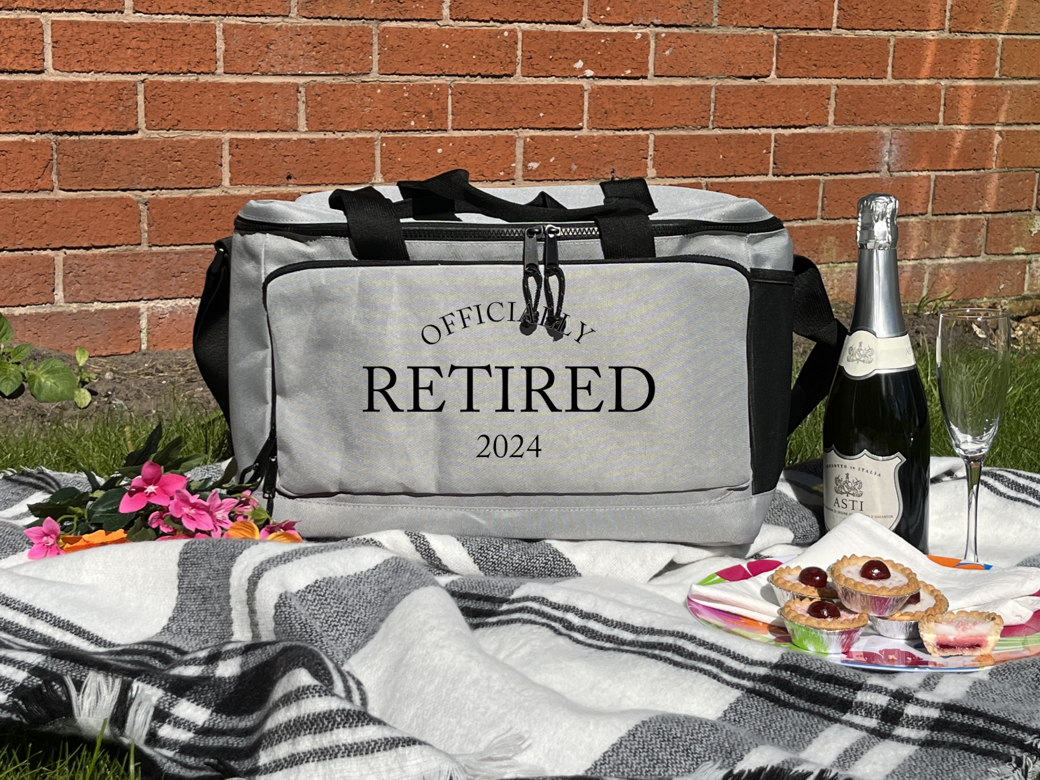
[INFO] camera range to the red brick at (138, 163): 2.05 m.
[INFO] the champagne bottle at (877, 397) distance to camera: 1.55 m.
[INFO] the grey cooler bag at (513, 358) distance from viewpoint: 1.53 m.
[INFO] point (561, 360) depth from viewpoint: 1.53 m.
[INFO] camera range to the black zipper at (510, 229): 1.55 m.
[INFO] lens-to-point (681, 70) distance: 2.27 m.
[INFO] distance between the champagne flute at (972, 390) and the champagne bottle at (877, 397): 0.10 m.
